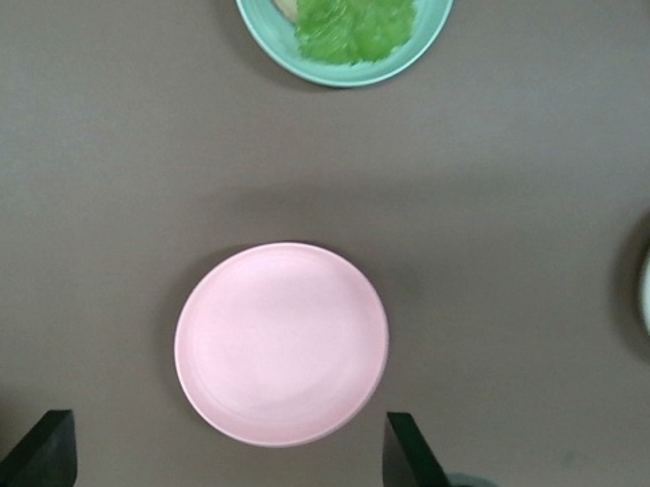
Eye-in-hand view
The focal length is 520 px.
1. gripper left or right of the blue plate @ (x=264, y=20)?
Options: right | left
left
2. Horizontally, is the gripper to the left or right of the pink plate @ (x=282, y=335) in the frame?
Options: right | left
left
